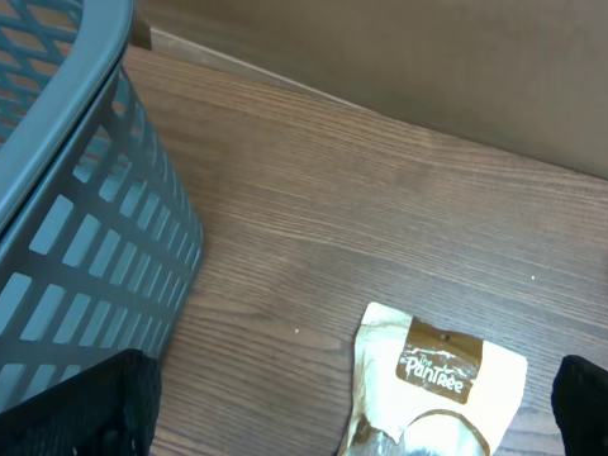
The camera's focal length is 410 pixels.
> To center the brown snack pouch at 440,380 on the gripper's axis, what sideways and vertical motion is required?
right 7.7 centimetres; down 20.3 centimetres
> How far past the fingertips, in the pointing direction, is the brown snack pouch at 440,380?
19.2 centimetres
